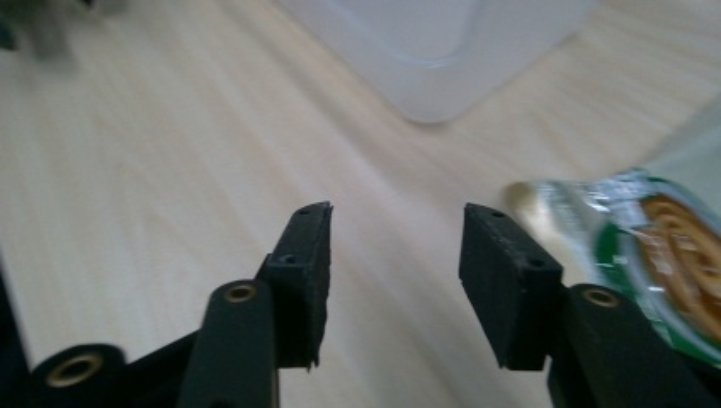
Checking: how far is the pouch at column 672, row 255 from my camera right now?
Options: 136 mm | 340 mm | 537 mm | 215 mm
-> 136 mm
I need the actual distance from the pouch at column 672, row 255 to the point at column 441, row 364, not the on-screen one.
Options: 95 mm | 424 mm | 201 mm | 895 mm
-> 95 mm
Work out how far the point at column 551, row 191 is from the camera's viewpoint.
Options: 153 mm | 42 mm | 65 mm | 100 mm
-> 153 mm
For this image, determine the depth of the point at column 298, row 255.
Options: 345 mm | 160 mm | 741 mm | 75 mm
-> 75 mm
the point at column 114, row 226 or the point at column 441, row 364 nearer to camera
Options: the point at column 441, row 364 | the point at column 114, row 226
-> the point at column 441, row 364
